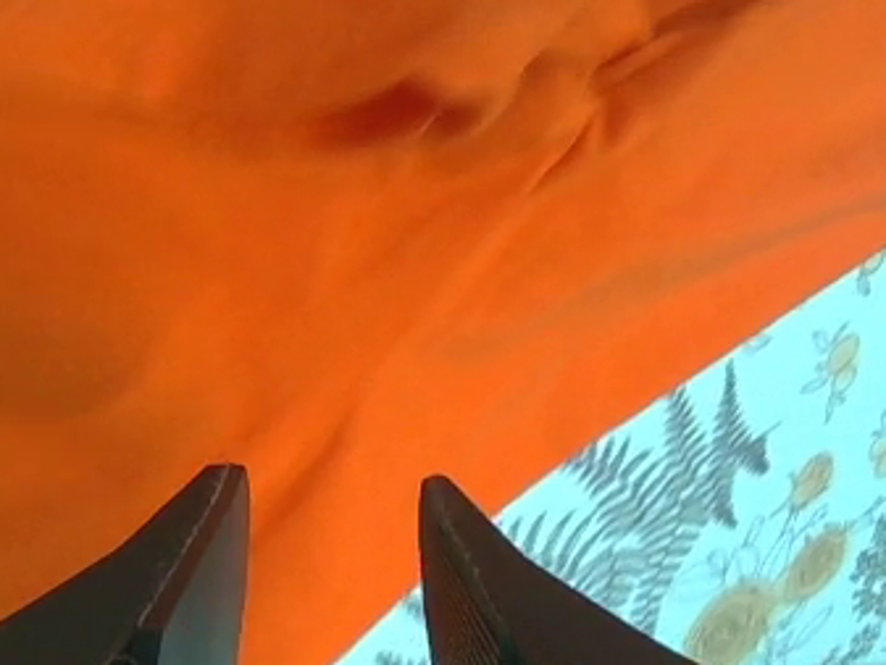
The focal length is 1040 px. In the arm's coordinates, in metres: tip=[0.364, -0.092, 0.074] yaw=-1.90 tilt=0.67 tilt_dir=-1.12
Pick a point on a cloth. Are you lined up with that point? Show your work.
Cloth: pixel (35, 122)
Where the gripper would land if lowered straight down: (200, 372)
Offset right in the picture ≈ -0.023 m
Offset up in the picture ≈ 0.047 m
Picture right, in the arm's axes = (cos(yaw), sin(yaw)) = (cos(-1.90), sin(-1.90)) = (-0.323, -0.946)
Picture up, in the arm's axes = (-sin(yaw), cos(yaw)) = (0.946, -0.323)
Move = offset right × picture right + offset up × picture up = -0.023 × (-0.323, -0.946) + 0.047 × (0.946, -0.323) = (0.052, 0.007) m
New position = tip + move = (0.364, -0.092) + (0.052, 0.007) = (0.416, -0.085) m
Length of the move = √(0.052² + 0.007²) = 0.052 m
Lined up (within 0.02 m)? 0.052 ≥ 0.02, so no
